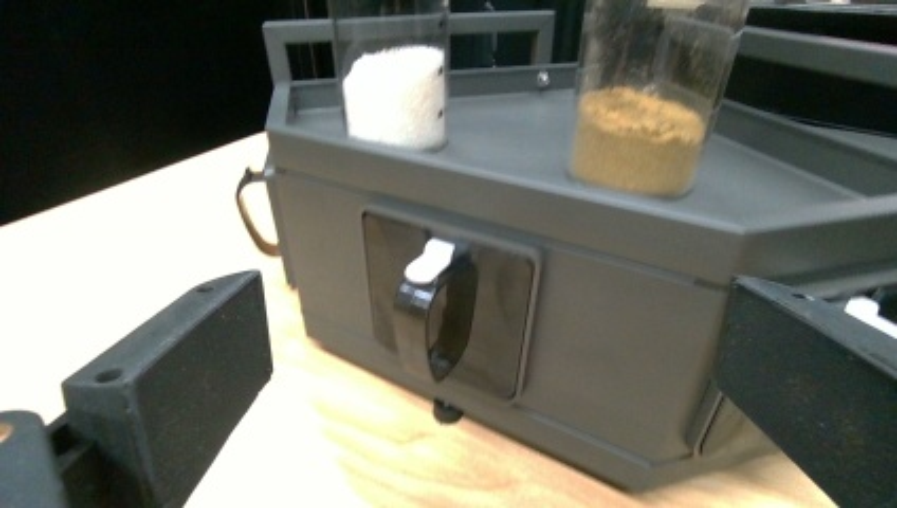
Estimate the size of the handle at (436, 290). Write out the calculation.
Physical size ≈ 4.7 cm
Edge pixels: (421, 376), (446, 241)
Size in pixels = √((446 − 421)² + (376 − 241)²) = 137 px
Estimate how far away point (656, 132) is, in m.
0.15
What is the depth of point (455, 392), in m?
0.18
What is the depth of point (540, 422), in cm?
16.8
